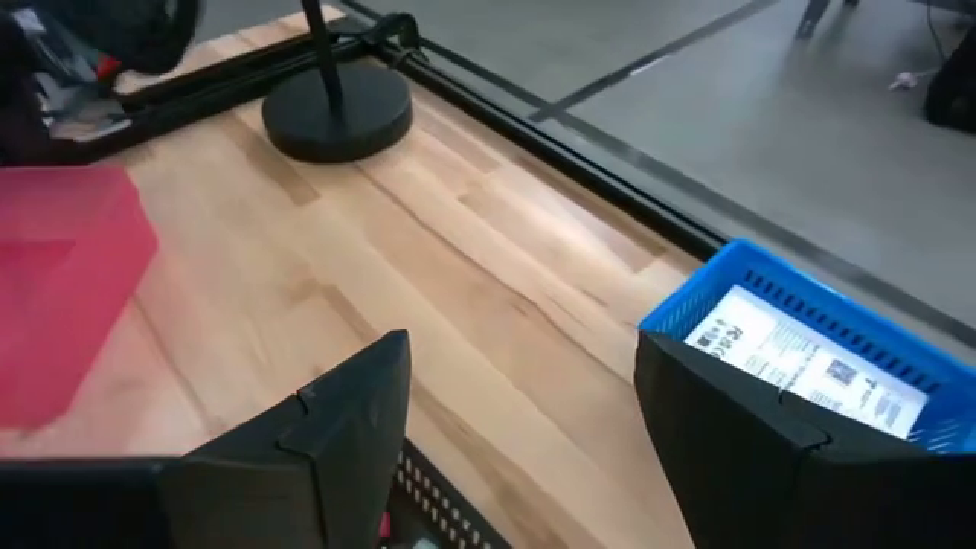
- If the blue bin @ (743, 266) were picked up and set down at the pink bin @ (66, 279), which way would it have moved across the image: left or right?
= left
- Would the fingertips end up beyond the blue bin @ (743, 266) if the gripper moved forward exactly 0.5 metres? (yes/no)
= yes
- Is 0.084 metres forward too short, in the sense that the gripper's fingertips would stop short of the pink bin @ (66, 279)? (yes/no)
= yes
